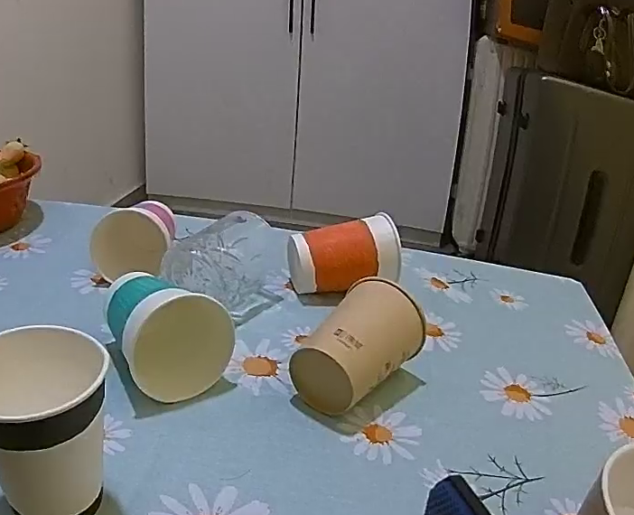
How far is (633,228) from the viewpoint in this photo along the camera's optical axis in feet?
3.854

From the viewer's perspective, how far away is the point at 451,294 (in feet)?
1.814

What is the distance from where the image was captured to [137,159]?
183.0cm

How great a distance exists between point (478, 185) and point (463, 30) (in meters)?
0.474

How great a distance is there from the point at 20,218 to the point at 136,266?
252 mm

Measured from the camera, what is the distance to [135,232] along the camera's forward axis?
1.555 feet

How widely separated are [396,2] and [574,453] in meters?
1.492

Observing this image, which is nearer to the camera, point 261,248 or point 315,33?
point 261,248

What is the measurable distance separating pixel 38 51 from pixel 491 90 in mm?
1184

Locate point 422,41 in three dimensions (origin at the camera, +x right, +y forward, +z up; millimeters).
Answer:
(340, 1581, 655)

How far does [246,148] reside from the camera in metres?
1.785

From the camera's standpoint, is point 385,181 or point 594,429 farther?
point 385,181

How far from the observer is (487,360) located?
44.7 cm

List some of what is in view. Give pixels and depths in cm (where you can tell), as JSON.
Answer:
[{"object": "glass", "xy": [220, 266]}, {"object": "pink cup", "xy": [132, 240], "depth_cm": 47.6}, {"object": "brown paper cup", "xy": [358, 344], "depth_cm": 35.1}, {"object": "teal-sleeved cup", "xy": [172, 335], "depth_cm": 33.7}, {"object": "orange-sleeved cup", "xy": [347, 254], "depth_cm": 49.2}]

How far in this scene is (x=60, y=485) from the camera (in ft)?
0.743

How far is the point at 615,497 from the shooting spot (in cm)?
26.2

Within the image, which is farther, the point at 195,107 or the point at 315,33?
the point at 195,107

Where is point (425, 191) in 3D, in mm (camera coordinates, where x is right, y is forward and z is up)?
(355, 1766, 217)
